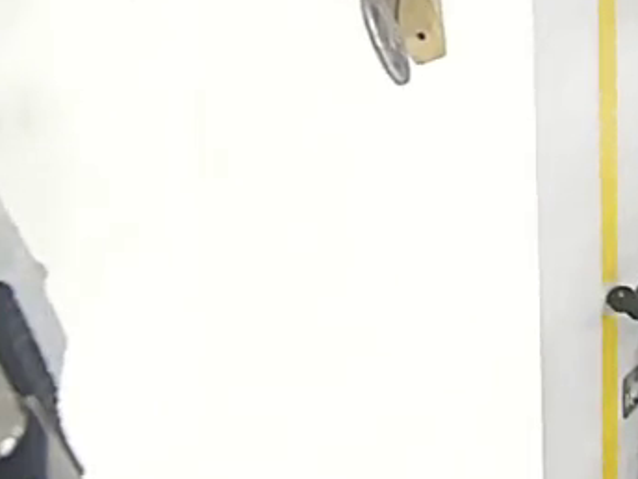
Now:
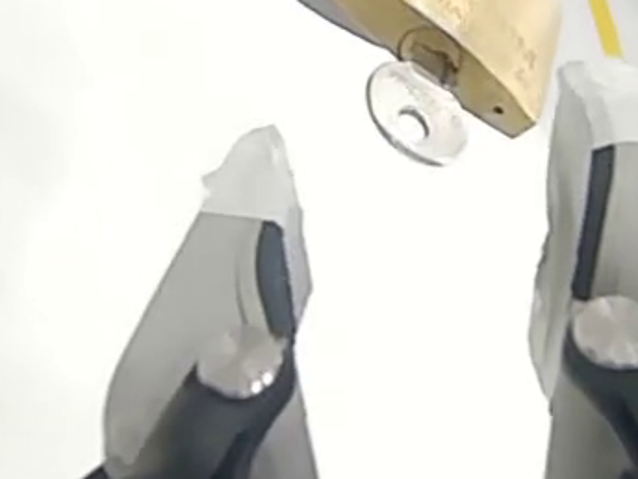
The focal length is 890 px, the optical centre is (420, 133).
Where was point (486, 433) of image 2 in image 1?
[419, 250]
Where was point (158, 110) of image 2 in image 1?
out of view
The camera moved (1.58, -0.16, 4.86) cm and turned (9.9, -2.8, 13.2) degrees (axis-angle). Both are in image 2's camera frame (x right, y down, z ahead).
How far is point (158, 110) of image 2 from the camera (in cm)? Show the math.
In image 1: out of view, so can't triangulate
Depth by eye ≈ 33.6 cm
